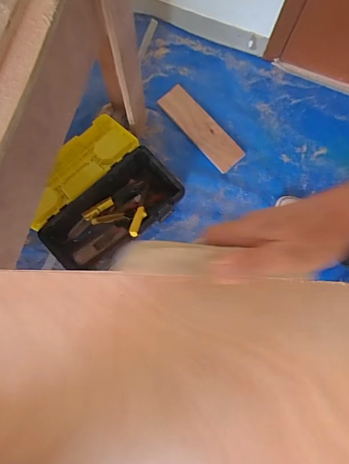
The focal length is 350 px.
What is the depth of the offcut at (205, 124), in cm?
120.9
